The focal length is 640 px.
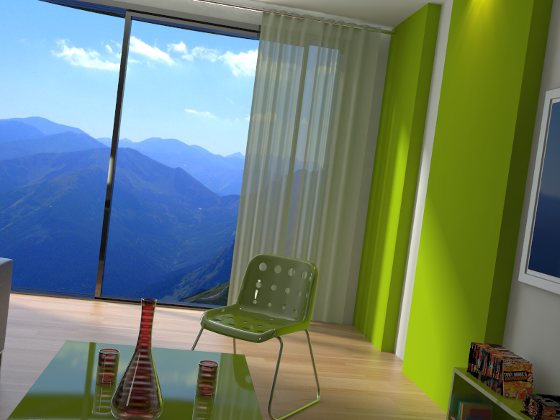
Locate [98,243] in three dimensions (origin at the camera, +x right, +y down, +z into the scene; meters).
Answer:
(-3.20, 0.59, 11.37)

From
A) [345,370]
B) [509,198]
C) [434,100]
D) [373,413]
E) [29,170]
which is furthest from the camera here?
[29,170]

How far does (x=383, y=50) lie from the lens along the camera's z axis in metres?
5.61

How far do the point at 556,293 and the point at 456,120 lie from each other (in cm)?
149

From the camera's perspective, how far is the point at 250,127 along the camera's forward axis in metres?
5.39

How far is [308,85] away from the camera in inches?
213

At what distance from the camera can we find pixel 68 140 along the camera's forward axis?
11.1 metres

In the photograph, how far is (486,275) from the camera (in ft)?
10.8

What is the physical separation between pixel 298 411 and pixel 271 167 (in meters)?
2.55

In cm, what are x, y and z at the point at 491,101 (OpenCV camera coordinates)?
(116, -60, 348)

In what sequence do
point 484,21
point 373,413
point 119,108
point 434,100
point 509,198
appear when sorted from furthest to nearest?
point 119,108, point 434,100, point 484,21, point 373,413, point 509,198

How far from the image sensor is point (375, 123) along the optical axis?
563 cm

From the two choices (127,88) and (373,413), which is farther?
(127,88)

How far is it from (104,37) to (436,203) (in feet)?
28.4

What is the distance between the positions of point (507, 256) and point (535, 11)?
1.23m

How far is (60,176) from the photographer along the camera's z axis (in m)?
11.1

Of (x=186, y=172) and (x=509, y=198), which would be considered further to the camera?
(x=186, y=172)

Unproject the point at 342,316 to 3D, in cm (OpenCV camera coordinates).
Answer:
(54, 93, 553)

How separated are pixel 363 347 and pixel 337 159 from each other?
63.4 inches

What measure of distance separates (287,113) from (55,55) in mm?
6945

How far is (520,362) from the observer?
2.76 meters

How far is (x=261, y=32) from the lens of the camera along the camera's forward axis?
5.34m

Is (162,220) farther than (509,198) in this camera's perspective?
Yes
